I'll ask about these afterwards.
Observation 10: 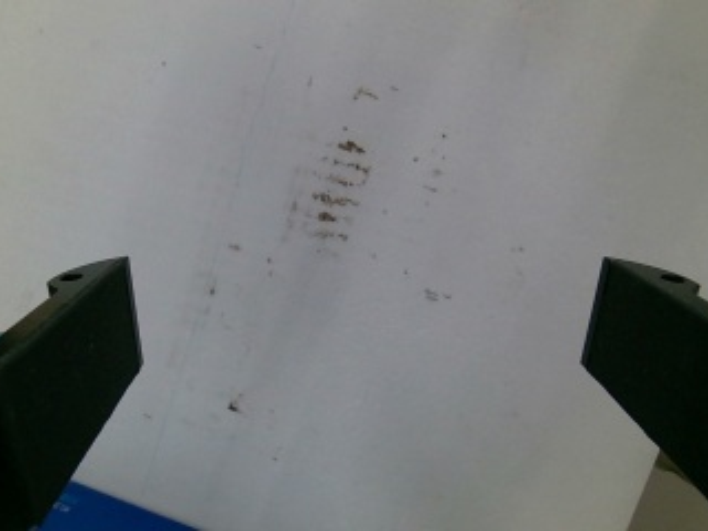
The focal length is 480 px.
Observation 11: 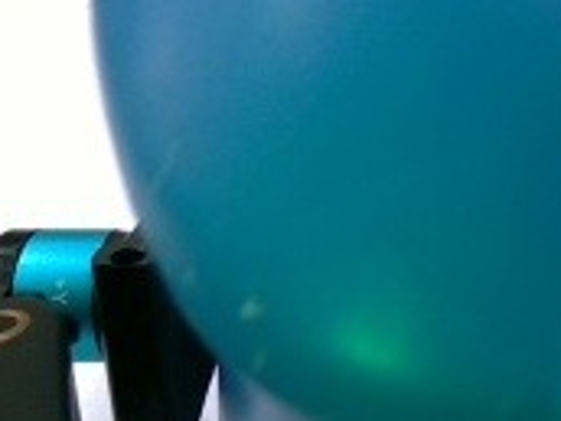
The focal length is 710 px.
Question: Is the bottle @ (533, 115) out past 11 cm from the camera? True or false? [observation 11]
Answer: false

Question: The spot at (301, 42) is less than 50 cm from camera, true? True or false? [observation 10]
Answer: true

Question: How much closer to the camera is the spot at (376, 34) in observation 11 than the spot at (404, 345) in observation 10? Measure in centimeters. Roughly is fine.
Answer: 25 cm

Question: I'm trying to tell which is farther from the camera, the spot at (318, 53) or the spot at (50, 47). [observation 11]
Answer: the spot at (50, 47)

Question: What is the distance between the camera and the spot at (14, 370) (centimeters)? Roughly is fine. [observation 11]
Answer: ~7 cm

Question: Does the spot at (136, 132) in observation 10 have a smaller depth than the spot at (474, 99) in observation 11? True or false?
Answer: false

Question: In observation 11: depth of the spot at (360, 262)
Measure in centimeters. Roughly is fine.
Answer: ~5 cm

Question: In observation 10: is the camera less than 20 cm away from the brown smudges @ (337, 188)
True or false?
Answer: false

